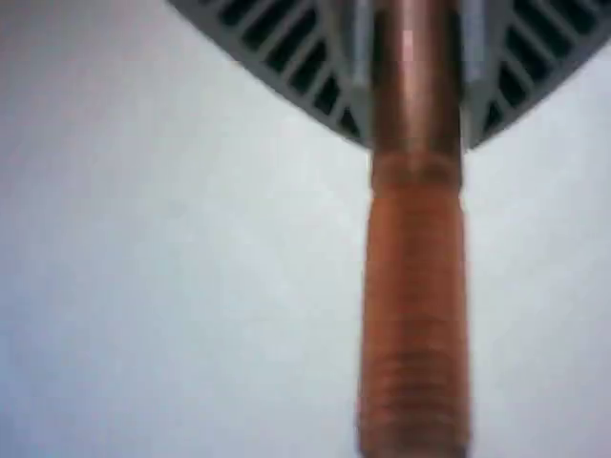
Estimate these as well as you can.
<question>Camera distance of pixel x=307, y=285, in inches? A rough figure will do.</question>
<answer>~9 inches</answer>
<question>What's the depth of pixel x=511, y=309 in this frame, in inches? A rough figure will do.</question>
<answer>~8 inches</answer>
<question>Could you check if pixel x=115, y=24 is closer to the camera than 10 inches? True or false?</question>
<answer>true</answer>
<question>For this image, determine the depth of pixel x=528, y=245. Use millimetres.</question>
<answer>~191 millimetres</answer>
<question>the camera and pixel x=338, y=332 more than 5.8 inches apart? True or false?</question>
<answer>true</answer>
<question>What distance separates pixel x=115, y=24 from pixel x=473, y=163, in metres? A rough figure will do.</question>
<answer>~0.15 metres</answer>
